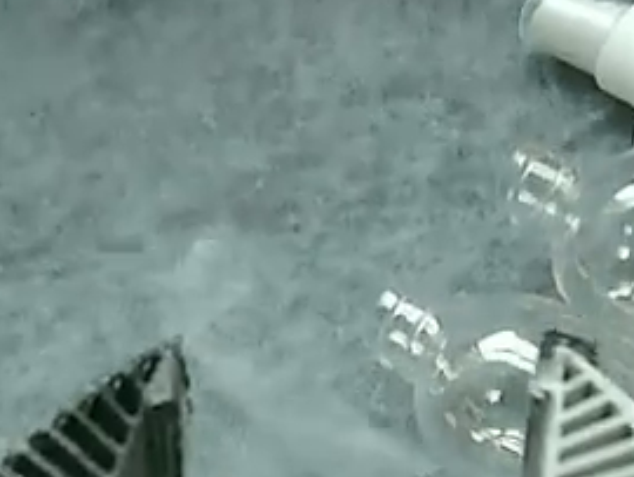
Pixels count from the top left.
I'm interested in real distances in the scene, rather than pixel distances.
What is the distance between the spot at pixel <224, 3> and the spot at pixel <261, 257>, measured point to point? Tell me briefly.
~8.2 cm
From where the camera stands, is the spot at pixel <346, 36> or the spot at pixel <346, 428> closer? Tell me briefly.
That's the spot at pixel <346, 428>.
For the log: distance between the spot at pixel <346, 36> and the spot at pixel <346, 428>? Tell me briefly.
The distance is about 10.7 cm.
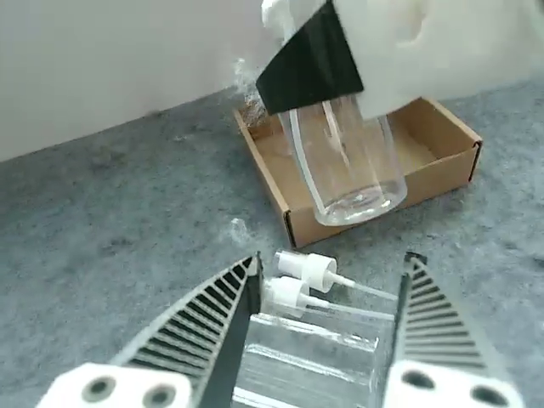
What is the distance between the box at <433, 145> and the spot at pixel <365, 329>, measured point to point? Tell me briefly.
~17.2 cm
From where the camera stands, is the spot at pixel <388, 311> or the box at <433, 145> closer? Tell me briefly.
That's the spot at pixel <388, 311>.
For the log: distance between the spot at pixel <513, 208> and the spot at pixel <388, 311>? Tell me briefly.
The distance is about 12.4 cm.
